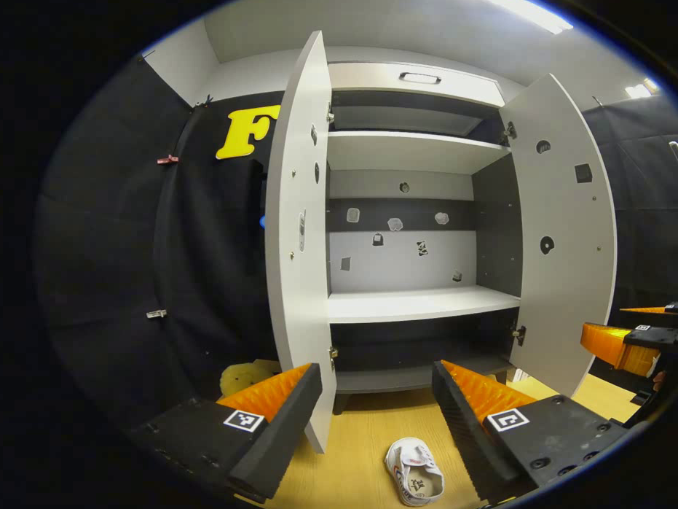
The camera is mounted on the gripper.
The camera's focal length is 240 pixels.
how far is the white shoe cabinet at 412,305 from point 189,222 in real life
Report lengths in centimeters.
Estimated: 86.7 cm.
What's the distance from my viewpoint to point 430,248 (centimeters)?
Close to 69.4 cm.
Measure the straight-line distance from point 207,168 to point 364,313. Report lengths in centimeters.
Roughly 89.0 cm in a straight line.
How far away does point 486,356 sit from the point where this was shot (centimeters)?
Somewhere near 46.7 cm.
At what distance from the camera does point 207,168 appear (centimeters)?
80.9 cm or so.
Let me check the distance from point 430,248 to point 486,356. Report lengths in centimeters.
Around 41.4 cm.
